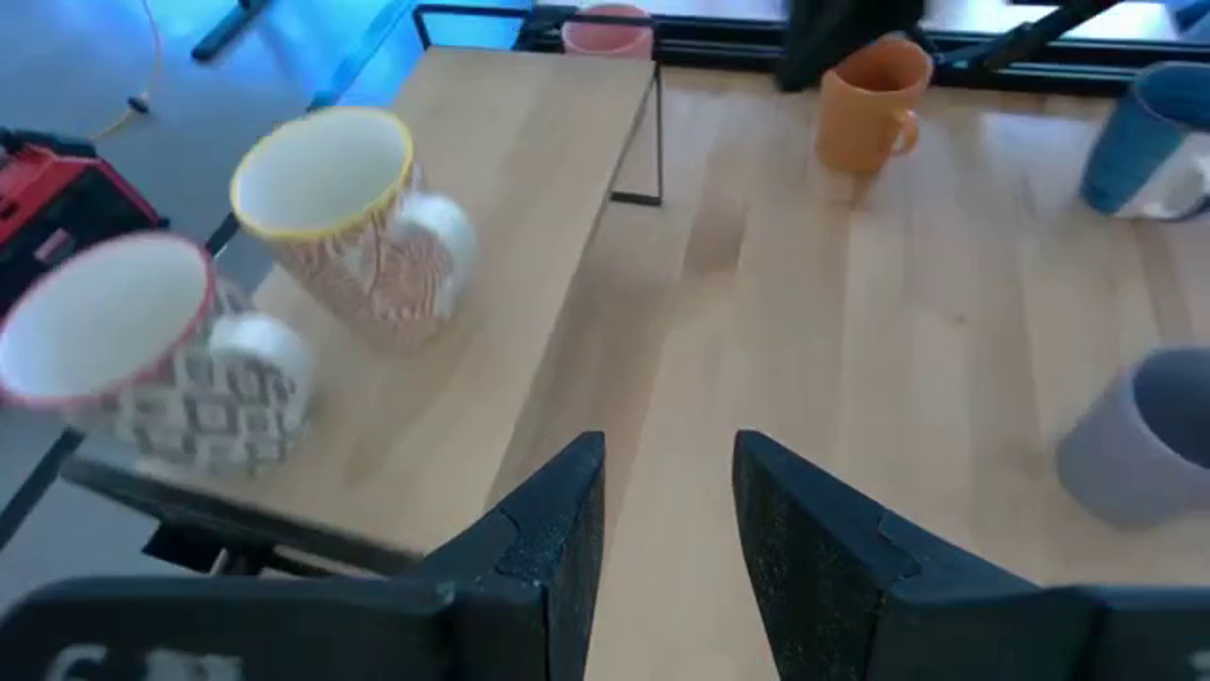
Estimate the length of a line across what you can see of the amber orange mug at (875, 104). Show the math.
Real size ≈ 8.4 cm
Opposite edges: (821, 93), (913, 113)
Size in the image = sqrt((913 - 821)^2 + (113 - 93)^2) = 94 px
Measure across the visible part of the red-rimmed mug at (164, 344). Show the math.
Real size ≈ 8.0 cm
Opposite edges: (127, 439), (202, 251)
Size in the image = sqrt((202 - 127)^2 + (439 - 251)^2) = 202 px
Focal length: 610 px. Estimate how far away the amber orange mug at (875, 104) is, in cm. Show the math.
Distance from the camera = focal length * real size / size in the image = 610 * 8.4 / 94 = 54.5 cm
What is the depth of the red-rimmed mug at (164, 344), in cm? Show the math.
Distance from the camera = focal length * real size / size in the image = 610 * 8.0 / 202 = 24.2 cm
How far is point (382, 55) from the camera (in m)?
2.213
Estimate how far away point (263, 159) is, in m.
0.283
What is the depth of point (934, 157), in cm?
61.1
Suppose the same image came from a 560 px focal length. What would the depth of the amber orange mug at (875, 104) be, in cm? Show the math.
Distance from the camera = focal length * real size / size in the image = 560 * 8.4 / 94 = 50.0 cm
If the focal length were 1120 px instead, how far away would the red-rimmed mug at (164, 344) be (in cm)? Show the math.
Distance from the camera = focal length * real size / size in the image = 1120 * 8.0 / 202 = 44.4 cm
